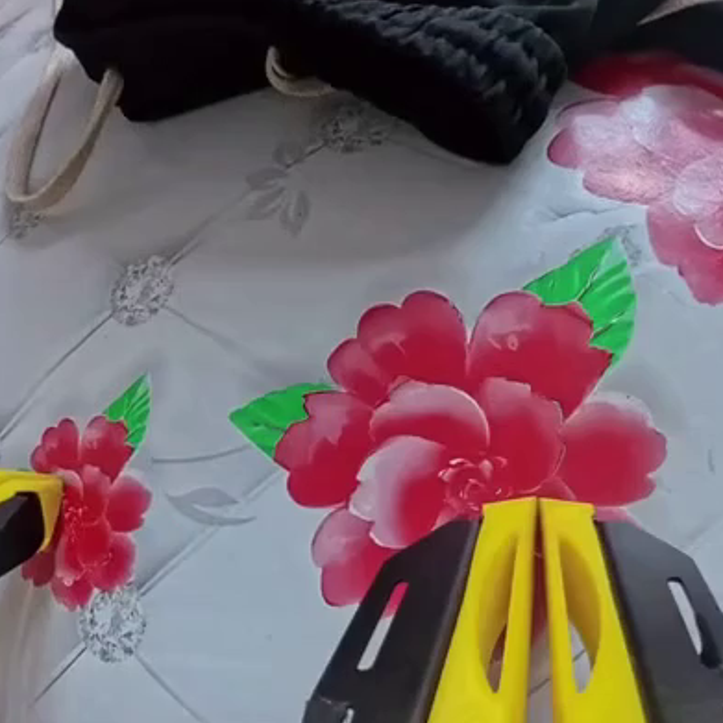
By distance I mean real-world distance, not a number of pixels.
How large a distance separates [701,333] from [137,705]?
237 mm

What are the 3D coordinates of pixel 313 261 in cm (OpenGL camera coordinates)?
(-1.8, 3.7, -19.6)

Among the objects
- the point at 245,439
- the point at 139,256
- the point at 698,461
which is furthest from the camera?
the point at 139,256

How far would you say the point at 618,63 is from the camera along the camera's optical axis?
8.03 inches

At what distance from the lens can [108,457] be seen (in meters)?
0.191

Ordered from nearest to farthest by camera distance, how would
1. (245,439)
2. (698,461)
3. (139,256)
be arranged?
1. (698,461)
2. (245,439)
3. (139,256)

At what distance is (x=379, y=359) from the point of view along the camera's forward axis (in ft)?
0.576

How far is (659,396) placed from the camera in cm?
14.8

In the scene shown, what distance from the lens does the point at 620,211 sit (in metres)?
0.175

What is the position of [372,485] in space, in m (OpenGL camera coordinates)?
(0.003, -0.038, -0.161)

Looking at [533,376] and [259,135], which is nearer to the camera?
[533,376]

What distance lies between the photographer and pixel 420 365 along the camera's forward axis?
0.562ft

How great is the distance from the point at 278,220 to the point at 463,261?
2.94 inches

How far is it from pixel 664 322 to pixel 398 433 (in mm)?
97

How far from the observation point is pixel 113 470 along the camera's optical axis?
0.189m

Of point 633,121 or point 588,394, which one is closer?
point 588,394

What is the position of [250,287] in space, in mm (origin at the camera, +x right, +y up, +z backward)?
(-42, 28, -199)

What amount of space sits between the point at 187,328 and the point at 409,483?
4.13 inches

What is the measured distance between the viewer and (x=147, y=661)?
0.157m

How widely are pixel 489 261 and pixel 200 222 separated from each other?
0.119 metres

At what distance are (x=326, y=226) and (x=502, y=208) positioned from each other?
0.211ft

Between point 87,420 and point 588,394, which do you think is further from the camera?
point 87,420

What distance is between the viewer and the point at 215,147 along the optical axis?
234 millimetres
